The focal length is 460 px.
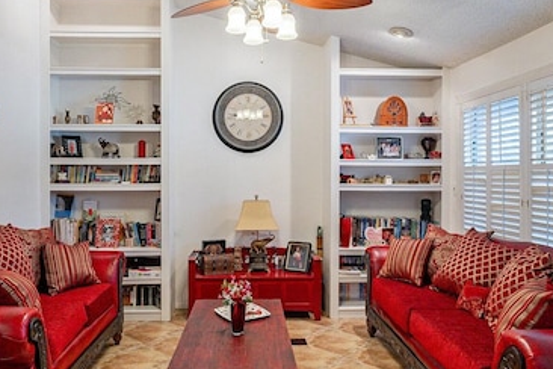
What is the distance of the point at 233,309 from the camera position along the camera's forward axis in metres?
2.66

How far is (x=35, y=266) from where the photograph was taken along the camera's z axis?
3259 mm

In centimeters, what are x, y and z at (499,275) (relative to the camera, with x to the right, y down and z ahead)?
(132, 54, 280)

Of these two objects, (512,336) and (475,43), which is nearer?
(512,336)

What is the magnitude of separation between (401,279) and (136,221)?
102 inches

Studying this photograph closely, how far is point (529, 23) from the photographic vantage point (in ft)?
10.9

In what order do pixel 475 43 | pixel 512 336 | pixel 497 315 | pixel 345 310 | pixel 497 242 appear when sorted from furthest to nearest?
pixel 345 310, pixel 475 43, pixel 497 242, pixel 497 315, pixel 512 336

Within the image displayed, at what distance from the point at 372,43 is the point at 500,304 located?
2.73 meters

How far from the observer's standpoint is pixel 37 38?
401 cm

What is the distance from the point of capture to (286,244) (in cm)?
498

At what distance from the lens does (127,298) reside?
14.6ft

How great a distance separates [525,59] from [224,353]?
9.97 ft

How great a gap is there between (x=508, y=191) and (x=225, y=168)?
104 inches

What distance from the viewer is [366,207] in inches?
196

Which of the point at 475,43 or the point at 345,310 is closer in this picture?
the point at 475,43

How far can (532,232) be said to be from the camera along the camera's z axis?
3.49 m

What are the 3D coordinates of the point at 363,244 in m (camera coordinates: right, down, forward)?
(0.88, 0.61, 4.76)

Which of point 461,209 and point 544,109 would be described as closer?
point 544,109

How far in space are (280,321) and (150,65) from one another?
297 cm

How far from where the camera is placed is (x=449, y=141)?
15.4 ft

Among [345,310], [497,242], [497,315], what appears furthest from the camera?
[345,310]

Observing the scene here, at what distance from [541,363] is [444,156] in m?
3.16

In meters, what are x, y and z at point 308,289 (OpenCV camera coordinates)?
(0.31, 1.00, 4.44)
